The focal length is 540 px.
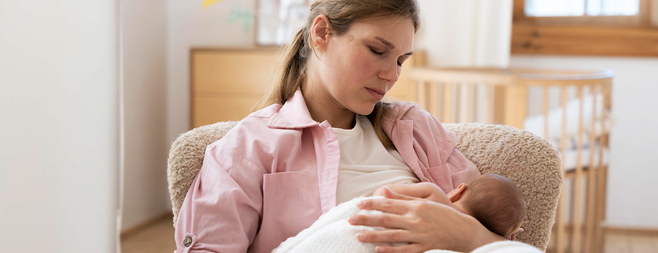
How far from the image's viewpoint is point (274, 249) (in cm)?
106

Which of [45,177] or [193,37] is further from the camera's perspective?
[193,37]

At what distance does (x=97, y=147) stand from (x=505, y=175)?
1.60m

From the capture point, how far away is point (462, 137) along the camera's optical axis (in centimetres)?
137

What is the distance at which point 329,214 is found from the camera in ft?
3.18

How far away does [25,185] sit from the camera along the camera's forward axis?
1.72 metres

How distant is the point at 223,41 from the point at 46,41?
5.10 ft

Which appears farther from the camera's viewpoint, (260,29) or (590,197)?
(260,29)

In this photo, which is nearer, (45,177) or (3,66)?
(3,66)

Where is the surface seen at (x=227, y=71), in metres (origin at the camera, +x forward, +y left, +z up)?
(3.00, 0.57, 0.31)

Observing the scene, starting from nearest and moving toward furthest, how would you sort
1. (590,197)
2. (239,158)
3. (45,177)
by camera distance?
(239,158) < (45,177) < (590,197)

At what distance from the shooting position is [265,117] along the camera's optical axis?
1175mm

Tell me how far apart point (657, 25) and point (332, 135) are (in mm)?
2778

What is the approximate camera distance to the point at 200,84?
3023 millimetres

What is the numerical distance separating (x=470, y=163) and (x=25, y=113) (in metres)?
1.36

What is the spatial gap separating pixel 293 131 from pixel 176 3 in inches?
94.6

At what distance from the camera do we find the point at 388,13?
3.61 feet

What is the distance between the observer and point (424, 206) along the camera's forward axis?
972 mm

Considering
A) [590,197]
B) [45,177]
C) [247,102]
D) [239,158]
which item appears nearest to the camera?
[239,158]

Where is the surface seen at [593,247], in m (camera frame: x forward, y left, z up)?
(2.64, -1.31, -0.60)

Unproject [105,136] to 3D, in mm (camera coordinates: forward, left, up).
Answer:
(2174, 907, -40)

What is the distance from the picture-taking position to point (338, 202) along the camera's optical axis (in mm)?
1075

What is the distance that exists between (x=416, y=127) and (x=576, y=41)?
2.25m
